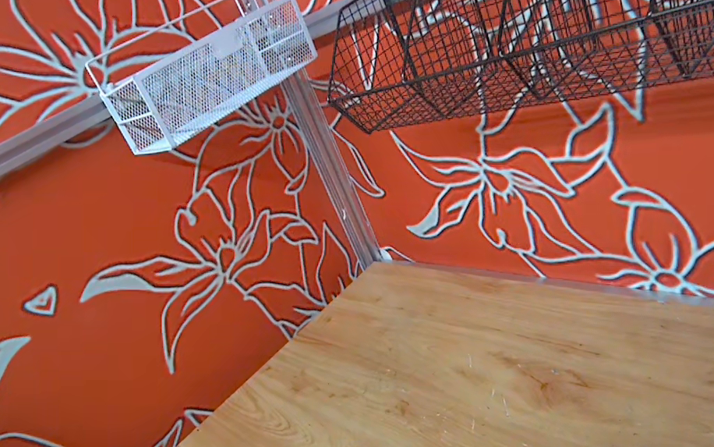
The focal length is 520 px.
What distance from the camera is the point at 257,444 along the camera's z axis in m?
0.66

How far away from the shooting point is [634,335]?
22.04 inches

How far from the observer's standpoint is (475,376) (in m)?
0.60

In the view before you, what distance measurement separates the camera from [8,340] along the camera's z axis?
0.64 metres

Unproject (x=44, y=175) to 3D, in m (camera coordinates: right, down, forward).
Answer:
(-0.404, -0.056, 0.665)

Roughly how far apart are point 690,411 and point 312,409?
0.42m

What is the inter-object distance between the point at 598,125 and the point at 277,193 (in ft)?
1.65

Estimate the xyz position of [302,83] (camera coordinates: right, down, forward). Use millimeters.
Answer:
(-95, -215, 889)

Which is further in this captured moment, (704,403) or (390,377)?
(390,377)

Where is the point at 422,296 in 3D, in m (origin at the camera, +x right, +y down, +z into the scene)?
(0.098, 0.106, 0.799)

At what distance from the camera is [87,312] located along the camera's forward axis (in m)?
0.70

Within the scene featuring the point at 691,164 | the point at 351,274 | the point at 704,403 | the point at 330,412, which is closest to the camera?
the point at 704,403

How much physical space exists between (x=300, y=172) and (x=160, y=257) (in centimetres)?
27.9

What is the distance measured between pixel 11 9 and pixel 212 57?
252 mm

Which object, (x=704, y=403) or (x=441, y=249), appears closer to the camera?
(x=704, y=403)

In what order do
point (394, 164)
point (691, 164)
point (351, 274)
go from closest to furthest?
point (691, 164), point (394, 164), point (351, 274)

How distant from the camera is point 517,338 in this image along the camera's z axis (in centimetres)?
63.2

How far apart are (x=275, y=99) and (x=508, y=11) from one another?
0.43m

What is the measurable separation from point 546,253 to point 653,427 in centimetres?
29.2

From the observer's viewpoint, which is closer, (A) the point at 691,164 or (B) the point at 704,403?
(B) the point at 704,403

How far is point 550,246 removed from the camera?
2.331 ft

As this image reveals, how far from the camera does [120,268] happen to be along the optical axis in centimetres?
72.4

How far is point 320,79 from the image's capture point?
2.831 ft
